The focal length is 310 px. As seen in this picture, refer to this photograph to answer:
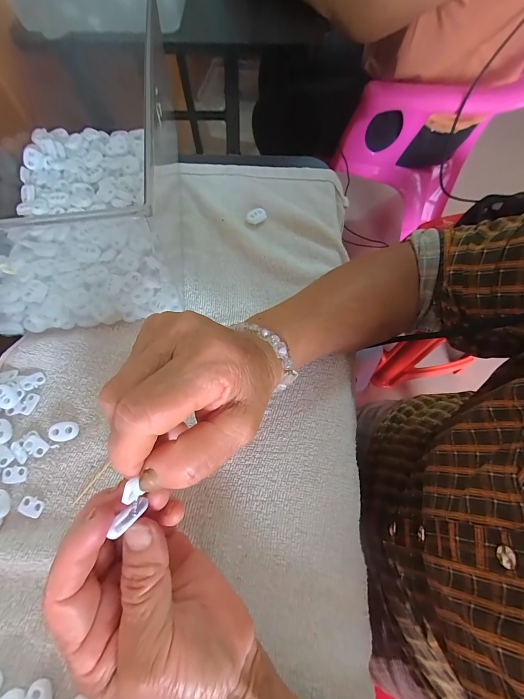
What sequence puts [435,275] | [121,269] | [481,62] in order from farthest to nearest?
[481,62] → [121,269] → [435,275]

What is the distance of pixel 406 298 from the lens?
260 mm

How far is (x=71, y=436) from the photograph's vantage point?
0.839 feet

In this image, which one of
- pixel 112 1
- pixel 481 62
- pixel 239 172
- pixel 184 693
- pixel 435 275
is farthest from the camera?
pixel 481 62

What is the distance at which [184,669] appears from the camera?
5.45 inches

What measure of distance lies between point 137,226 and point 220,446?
0.263 metres

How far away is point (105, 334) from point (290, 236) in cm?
21.1

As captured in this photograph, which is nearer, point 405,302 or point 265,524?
point 265,524

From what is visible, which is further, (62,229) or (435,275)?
(62,229)

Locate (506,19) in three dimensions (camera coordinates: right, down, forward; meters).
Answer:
(0.433, -0.585, 0.549)

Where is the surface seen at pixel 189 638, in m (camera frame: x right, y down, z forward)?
(-0.034, 0.136, 0.146)

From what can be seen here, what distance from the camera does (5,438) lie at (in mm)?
253

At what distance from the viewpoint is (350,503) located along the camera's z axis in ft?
0.782

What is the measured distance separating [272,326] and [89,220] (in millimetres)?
240

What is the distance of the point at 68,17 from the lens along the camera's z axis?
533 mm

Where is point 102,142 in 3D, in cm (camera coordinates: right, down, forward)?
(-19.2, -24.8, 37.1)

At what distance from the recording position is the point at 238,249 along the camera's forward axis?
32.5cm

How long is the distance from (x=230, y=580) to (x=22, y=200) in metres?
0.419

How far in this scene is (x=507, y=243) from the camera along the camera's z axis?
8.73 inches

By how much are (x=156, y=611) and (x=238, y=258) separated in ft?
0.922

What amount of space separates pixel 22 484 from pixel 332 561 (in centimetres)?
24.6

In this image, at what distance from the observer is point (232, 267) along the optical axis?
1.045ft

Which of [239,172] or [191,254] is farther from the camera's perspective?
[239,172]
